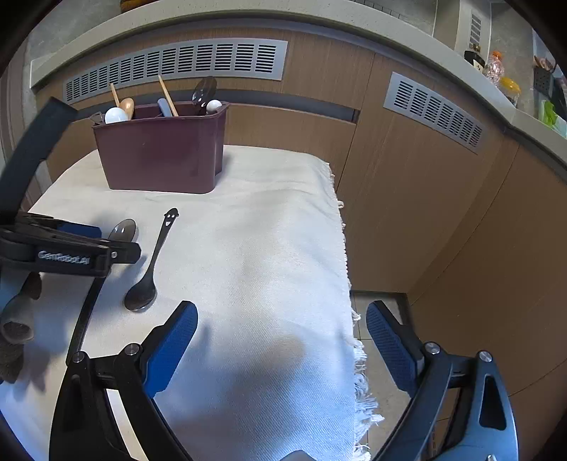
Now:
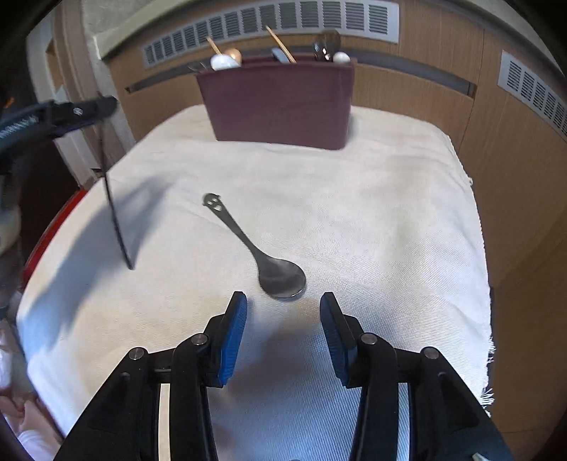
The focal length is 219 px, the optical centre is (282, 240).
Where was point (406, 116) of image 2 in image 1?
[285, 150]
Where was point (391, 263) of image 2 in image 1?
[233, 292]
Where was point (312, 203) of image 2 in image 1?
[174, 245]
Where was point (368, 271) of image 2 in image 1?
[213, 300]
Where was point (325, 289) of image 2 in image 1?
hidden
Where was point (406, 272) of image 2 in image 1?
[246, 298]
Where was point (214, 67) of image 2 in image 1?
[107, 121]
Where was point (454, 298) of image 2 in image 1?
[297, 316]
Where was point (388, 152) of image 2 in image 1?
[253, 189]
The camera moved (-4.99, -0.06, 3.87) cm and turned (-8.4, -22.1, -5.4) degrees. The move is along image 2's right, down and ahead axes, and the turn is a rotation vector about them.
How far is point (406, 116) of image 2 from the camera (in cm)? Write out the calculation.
Same point in image 1: (285, 150)
Lens distortion: too large to triangulate
Depth ~ 28.8 cm
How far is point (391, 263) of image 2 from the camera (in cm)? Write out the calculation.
Same point in image 1: (233, 292)
Lens distortion: too large to triangulate
Depth ~ 13.9 cm
